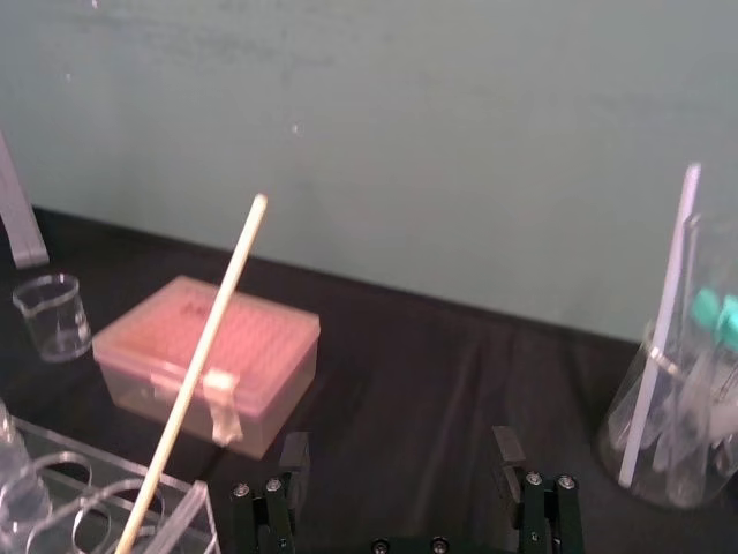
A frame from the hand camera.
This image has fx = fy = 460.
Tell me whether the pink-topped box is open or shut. The box is shut.
Tell me how far into the scene the pink lidded box at x=266, y=345 sits, measured from the camera. Report lengths in m. about 0.28 meters
How far away does the spot at x=243, y=84 sit from the point where this was shot in m? about 0.67 meters
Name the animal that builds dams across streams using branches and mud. The beaver
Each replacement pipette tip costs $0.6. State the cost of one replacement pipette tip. $0.6
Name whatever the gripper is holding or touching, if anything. Nothing
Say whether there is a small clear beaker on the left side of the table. Yes, a small clear beaker stands on the left.
